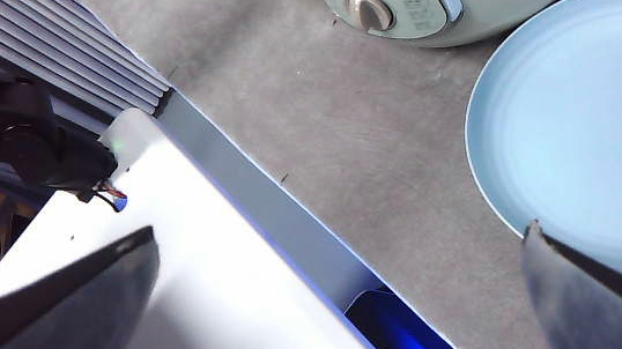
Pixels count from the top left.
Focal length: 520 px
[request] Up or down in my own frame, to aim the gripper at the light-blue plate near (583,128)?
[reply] down
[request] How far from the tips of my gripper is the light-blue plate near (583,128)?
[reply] 27.3 cm
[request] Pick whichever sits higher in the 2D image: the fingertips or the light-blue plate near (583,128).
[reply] the light-blue plate near (583,128)
